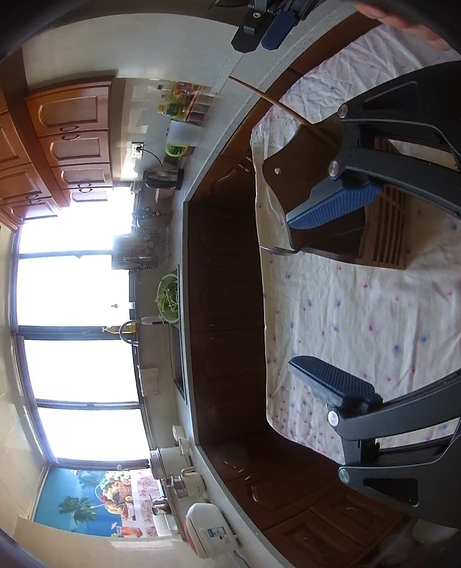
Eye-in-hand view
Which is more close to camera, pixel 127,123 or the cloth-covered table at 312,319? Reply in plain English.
The cloth-covered table at 312,319 is closer to the camera.
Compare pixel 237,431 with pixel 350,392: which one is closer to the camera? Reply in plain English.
That would be pixel 350,392.
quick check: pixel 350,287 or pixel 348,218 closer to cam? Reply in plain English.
It looks like pixel 348,218 is nearer.
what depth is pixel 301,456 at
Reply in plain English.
Pixel 301,456 sits about 91.4 centimetres away.
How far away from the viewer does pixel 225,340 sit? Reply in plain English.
Roughly 119.3 centimetres.
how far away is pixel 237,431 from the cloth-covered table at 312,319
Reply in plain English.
I'd say 116.1 centimetres.
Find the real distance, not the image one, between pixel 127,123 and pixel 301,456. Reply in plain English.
About 221.5 centimetres, straight-line.
